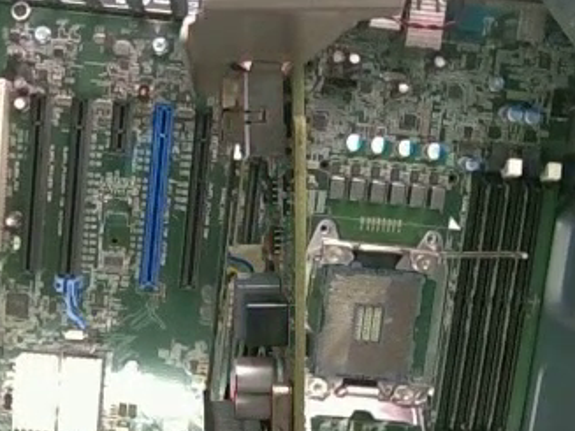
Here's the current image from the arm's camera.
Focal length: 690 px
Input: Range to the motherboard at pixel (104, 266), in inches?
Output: 13.6 inches
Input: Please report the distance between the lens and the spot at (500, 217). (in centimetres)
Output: 37.0 centimetres
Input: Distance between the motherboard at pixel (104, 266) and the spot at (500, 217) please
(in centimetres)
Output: 20.4 centimetres
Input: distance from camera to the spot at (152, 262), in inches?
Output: 13.5 inches
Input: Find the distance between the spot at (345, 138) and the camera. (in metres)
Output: 0.358 metres
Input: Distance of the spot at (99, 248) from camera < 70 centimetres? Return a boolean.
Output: true
